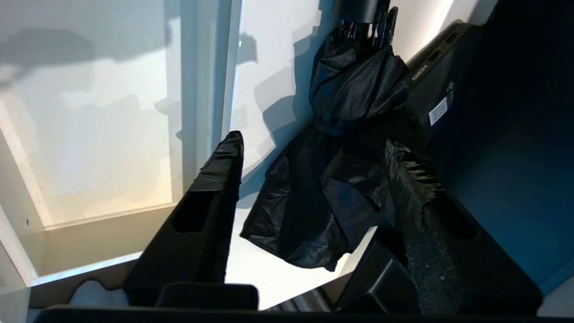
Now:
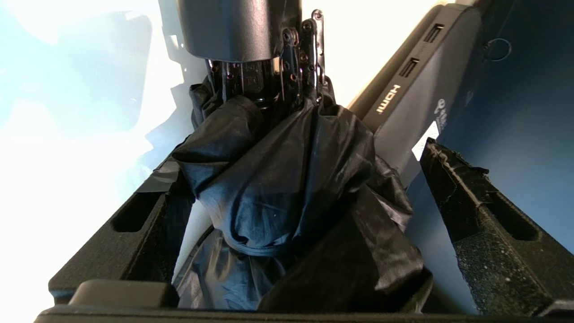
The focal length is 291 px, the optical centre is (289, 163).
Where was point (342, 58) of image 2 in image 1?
[395, 42]
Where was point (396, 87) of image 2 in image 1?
[425, 66]
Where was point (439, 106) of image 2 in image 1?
[450, 86]
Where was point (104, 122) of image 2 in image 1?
[280, 46]
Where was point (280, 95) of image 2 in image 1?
[372, 44]
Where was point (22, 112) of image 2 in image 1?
[256, 31]
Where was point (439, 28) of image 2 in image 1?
[455, 36]
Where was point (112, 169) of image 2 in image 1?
[272, 74]
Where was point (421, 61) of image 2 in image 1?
[442, 53]
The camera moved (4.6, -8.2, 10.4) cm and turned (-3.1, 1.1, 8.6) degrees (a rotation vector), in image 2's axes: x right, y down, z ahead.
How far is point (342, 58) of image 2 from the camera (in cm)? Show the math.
In image 1: (395, 42)
Lens distortion: small
With the camera's turn undone = (395, 42) rotated by (3.1, -1.1, -8.6) degrees = (371, 9)
Parallax in y = 9 - 58 = -49 px
Pixels from centre = 9 - 163 = -154 px
Depth = (focal length · move down - pixels from centre · move ahead) / parallax = (291 · (-8.2) - (-154) · 10.4) / (-49) = (-2386.2 - (-1601.6)) / (-49) = -784.6 / (-49) = 16.0 cm
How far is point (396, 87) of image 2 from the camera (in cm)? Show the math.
In image 1: (425, 66)
Lens distortion: small
With the camera's turn undone = (425, 66) rotated by (3.1, -1.1, -8.6) degrees = (404, 30)
Parallax in y = 30 - 87 = -57 px
Pixels from centre = 30 - 163 = -133 px
Depth = (focal length · move down - pixels from centre · move ahead) / parallax = (291 · (-8.2) - (-133) · 10.4) / (-57) = (-2386.2 - (-1383.2)) / (-57) = -1003 / (-57) = 17.6 cm
